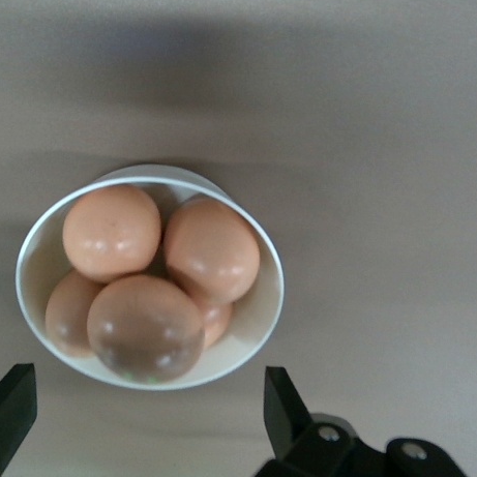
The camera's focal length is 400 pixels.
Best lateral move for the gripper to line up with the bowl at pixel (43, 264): left.
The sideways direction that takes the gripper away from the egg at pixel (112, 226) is right.
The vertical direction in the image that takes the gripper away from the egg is down.
